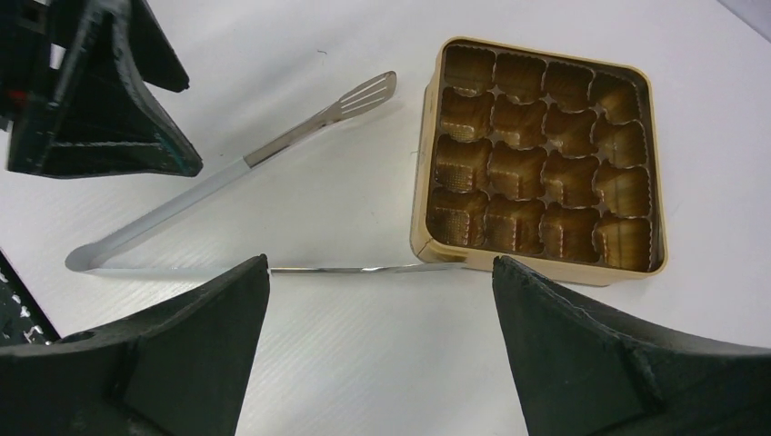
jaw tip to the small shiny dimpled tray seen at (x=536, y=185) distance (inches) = 8
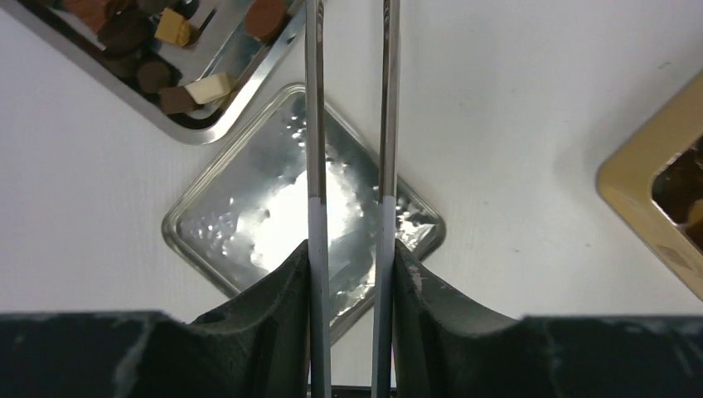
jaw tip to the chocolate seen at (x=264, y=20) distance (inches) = 8
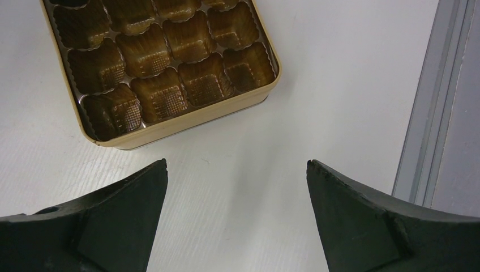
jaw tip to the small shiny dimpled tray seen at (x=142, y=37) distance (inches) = 6
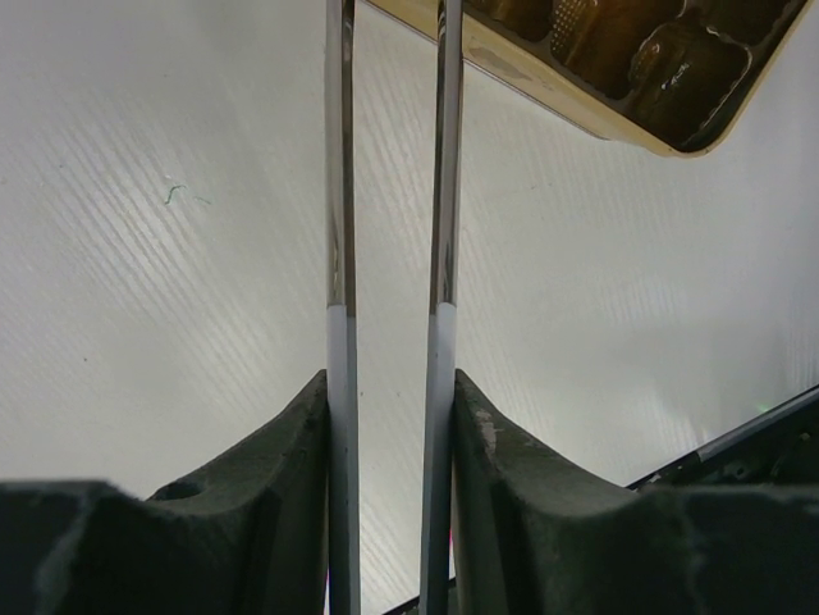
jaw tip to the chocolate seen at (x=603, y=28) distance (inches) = 7
